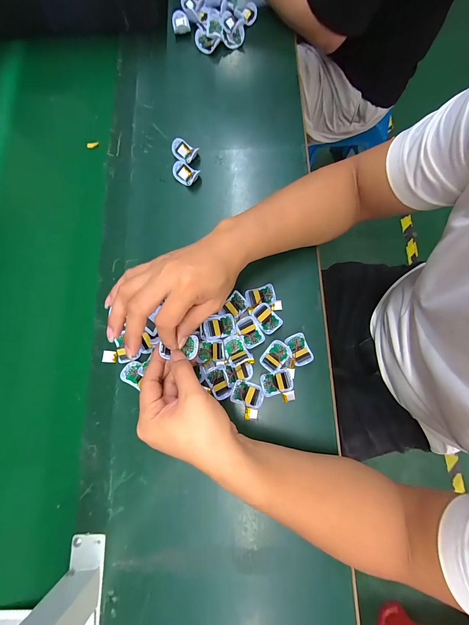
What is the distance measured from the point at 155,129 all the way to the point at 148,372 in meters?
0.425

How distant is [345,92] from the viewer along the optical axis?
0.622 m

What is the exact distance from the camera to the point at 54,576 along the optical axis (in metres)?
0.362

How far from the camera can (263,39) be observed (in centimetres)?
50.6

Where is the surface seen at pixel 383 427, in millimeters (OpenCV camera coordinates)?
(268, 206, 468)

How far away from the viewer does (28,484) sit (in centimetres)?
45.3

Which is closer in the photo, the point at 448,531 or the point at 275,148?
the point at 448,531

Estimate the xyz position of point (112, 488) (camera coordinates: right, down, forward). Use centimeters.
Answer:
(-15.2, 22.2, 35.7)

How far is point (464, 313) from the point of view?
0.241 meters

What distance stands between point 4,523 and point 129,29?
0.841 meters

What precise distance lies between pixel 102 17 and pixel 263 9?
301mm

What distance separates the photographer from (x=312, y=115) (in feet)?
2.230

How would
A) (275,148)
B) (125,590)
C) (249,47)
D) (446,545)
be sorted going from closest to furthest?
(446,545) < (125,590) < (275,148) < (249,47)

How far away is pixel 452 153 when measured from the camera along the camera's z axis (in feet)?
0.782

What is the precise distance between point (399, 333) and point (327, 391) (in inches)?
5.46

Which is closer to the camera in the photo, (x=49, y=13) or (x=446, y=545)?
(x=446, y=545)

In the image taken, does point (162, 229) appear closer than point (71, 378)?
Yes

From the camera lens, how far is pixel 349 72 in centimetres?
60.7

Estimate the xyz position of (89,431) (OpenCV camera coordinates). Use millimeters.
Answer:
(-188, 155, 370)

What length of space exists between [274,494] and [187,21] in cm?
76.8

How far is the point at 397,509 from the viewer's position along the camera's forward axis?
0.931ft

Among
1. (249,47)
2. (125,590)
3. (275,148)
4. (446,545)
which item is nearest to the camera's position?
(446,545)

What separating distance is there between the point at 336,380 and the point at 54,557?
1.615 feet
